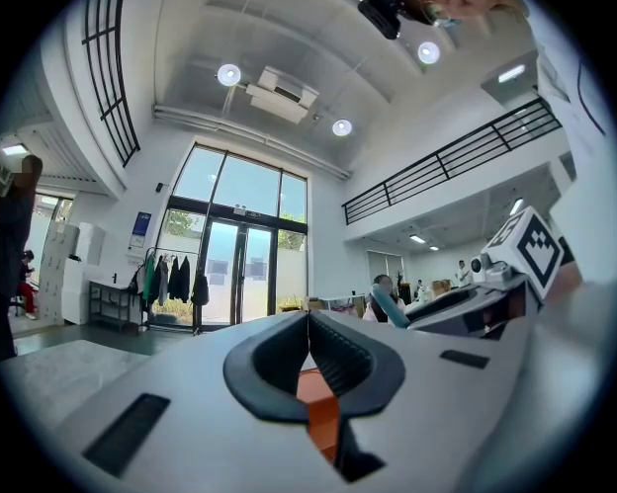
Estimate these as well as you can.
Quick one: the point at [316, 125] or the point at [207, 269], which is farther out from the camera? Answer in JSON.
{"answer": "point at [316, 125]"}
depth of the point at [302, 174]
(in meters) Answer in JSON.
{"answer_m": 4.33}
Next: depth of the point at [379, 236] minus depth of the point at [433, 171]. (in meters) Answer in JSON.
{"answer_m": 2.19}
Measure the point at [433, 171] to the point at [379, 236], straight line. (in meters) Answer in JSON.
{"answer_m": 2.60}
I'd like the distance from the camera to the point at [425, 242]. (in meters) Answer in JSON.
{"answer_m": 4.59}
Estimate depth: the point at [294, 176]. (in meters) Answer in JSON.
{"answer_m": 4.31}
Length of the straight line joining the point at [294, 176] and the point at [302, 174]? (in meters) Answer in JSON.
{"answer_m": 0.26}
